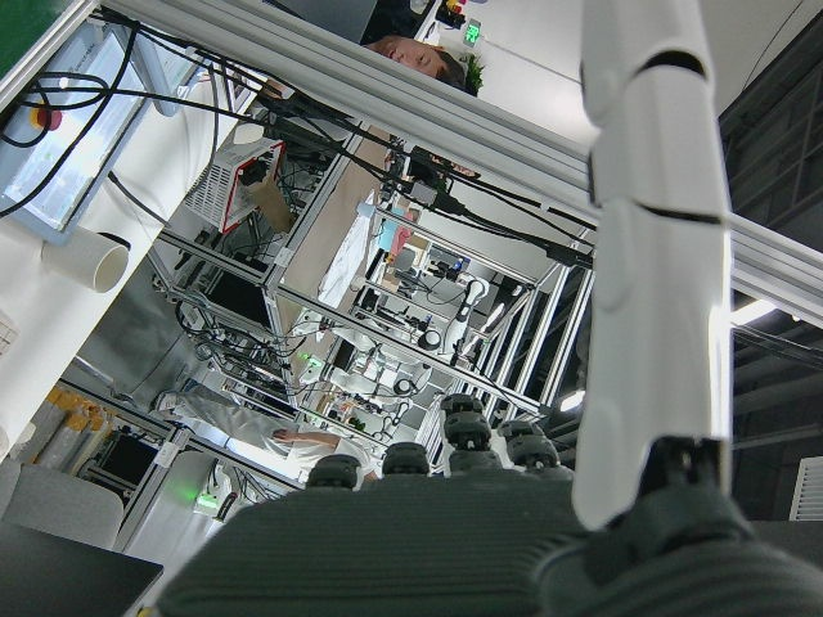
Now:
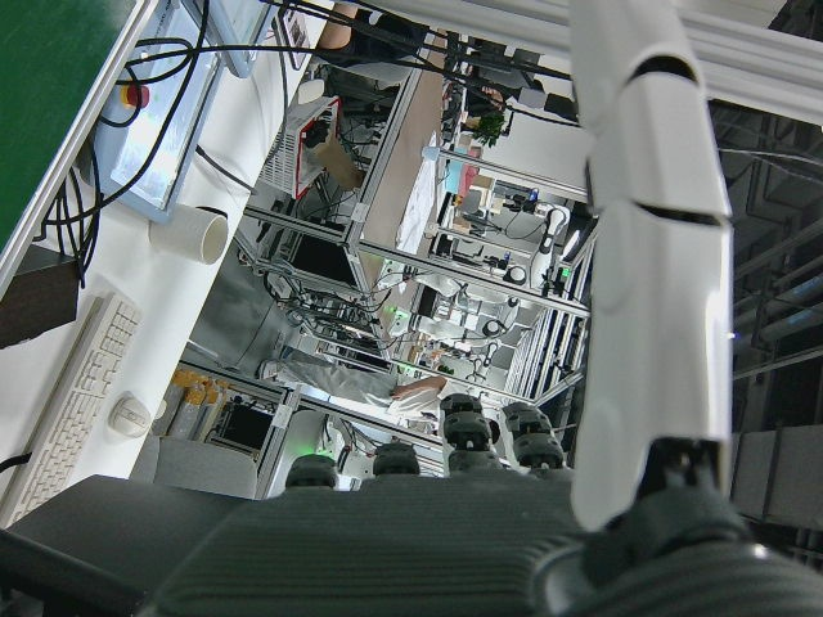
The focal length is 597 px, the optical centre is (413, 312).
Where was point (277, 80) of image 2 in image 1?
[209, 120]
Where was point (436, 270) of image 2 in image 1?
[352, 326]
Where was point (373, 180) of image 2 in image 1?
[302, 228]
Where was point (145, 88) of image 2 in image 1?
[58, 112]
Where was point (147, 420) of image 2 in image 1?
[4, 445]
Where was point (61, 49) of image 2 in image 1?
out of view
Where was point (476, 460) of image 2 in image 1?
on the gripper
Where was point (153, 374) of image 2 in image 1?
[21, 397]
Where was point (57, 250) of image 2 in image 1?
out of view
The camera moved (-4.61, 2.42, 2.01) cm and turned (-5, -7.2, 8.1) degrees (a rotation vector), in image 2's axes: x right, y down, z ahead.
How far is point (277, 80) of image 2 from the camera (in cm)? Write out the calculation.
In image 1: (209, 120)
Lens distortion: small
Without the rotation = (209, 120) rotated by (5, 7.2, -8.1) degrees = (257, 95)
Parallax in x = 257 - 277 = -20 px
Pixels from centre = 257 - 413 = -156 px
Depth = (focal length × move right - pixels from centre × move ahead) / parallax = (597 × (-4.61) - (-156) × 2.01) / (-20) = (-2752.17 - (-313.56)) / (-20) = -2438.61 / (-20) = 121.9 cm
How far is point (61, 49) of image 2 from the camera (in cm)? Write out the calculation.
In image 1: out of view, so can't triangulate
Depth by eye ≈ 31.6 cm
